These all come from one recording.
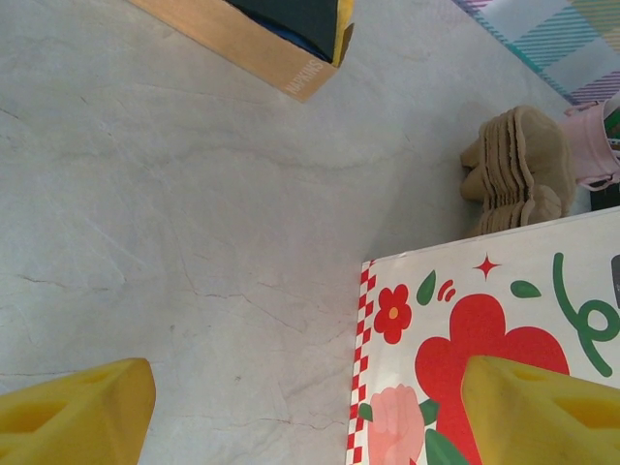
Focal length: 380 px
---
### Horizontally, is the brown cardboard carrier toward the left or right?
left

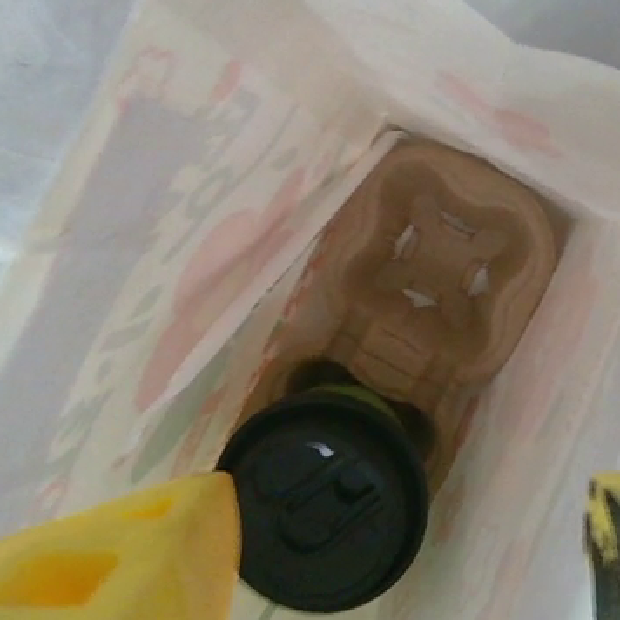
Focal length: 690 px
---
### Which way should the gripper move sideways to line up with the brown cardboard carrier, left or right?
right

